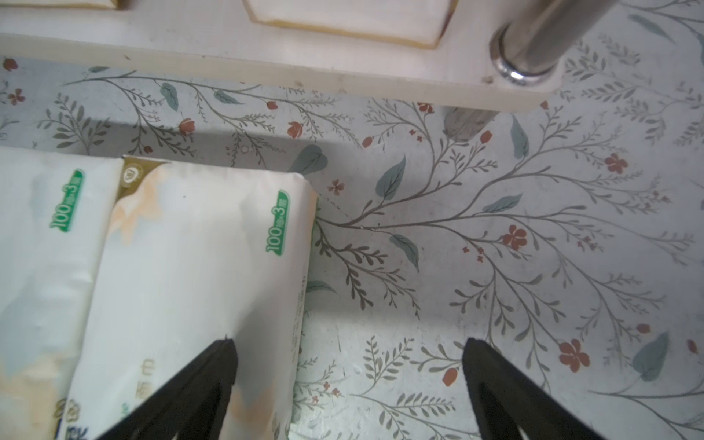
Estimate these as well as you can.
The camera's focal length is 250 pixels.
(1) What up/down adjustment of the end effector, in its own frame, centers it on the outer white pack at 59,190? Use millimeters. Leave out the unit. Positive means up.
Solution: 46
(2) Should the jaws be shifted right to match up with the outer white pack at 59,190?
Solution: nope
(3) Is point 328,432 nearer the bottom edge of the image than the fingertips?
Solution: yep
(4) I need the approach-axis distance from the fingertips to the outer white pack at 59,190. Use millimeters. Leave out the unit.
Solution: 45
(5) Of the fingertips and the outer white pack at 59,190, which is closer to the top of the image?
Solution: the outer white pack at 59,190
